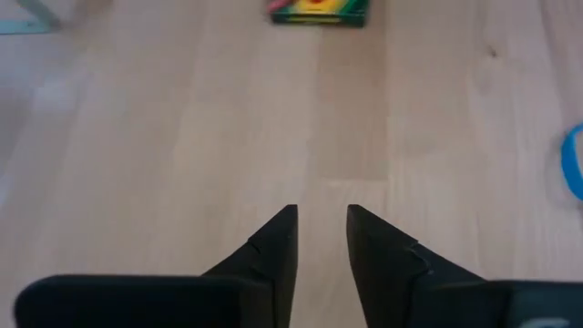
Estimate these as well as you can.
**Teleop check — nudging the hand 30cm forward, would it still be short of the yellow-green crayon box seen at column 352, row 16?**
no

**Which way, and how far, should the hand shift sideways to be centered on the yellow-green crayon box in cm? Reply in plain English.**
The left/right displacement of the yellow-green crayon box relative to the tool tip is 3.1cm right.

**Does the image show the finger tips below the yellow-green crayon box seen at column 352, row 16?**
Yes.

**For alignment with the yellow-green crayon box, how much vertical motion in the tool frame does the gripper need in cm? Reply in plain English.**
To line the gripper up with the yellow-green crayon box in its own frame, it must move 8.4cm up.

